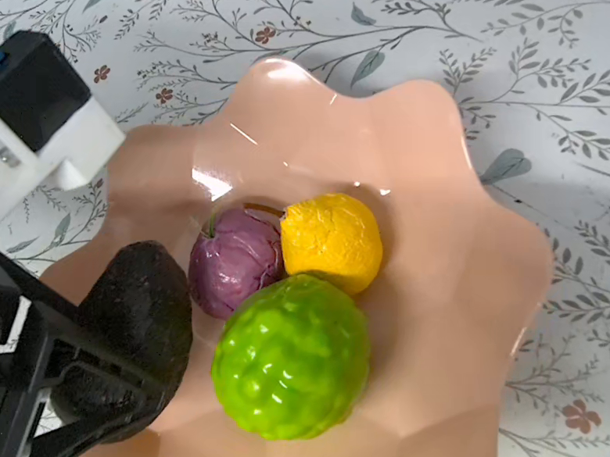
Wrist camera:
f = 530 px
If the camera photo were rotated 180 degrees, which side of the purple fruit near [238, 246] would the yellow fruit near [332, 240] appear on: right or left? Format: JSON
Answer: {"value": "left"}
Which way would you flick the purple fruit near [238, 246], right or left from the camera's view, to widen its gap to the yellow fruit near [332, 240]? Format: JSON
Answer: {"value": "left"}
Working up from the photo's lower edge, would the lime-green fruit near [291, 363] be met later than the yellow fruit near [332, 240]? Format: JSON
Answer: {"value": "no"}
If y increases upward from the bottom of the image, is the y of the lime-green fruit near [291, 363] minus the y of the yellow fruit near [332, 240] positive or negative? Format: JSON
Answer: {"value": "negative"}
